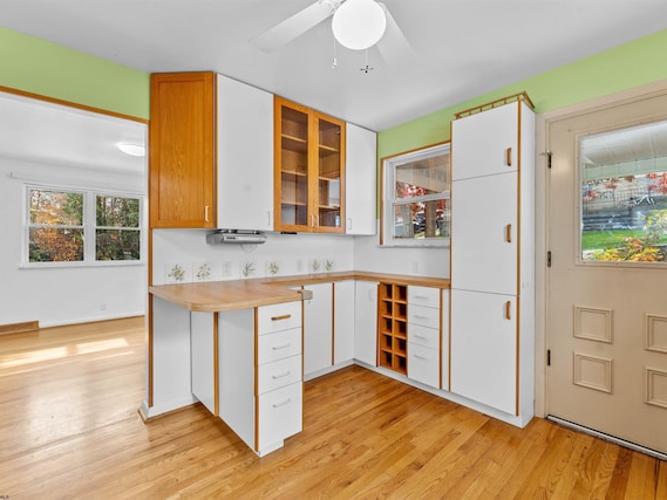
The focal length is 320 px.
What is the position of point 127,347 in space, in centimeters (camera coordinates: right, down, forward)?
(-243, 115, 380)

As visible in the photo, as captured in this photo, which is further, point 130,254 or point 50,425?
point 130,254

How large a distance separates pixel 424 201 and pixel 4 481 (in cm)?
336

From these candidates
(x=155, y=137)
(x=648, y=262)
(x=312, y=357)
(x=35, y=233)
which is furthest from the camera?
(x=35, y=233)

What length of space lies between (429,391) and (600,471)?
1.11 metres

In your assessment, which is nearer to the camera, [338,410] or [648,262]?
[648,262]

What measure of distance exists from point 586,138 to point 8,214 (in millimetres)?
6441

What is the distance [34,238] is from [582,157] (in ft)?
20.9

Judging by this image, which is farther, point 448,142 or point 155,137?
point 448,142

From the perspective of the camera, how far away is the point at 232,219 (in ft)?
7.68

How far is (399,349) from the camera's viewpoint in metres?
2.86

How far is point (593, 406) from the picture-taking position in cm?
205

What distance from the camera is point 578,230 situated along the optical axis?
6.91 feet

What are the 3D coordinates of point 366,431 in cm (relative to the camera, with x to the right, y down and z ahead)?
(21, 117, 208)

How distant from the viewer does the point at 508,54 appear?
2.02 m

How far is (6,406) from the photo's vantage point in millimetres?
2343

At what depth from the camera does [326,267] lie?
3.41 metres

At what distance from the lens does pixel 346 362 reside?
3116mm

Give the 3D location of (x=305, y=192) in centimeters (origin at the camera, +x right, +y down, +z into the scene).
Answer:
(-25, -51, 283)

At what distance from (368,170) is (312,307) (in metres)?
1.55

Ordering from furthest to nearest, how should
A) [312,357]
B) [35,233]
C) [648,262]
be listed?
[35,233]
[312,357]
[648,262]

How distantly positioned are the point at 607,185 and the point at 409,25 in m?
1.56

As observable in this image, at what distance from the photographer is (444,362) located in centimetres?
248
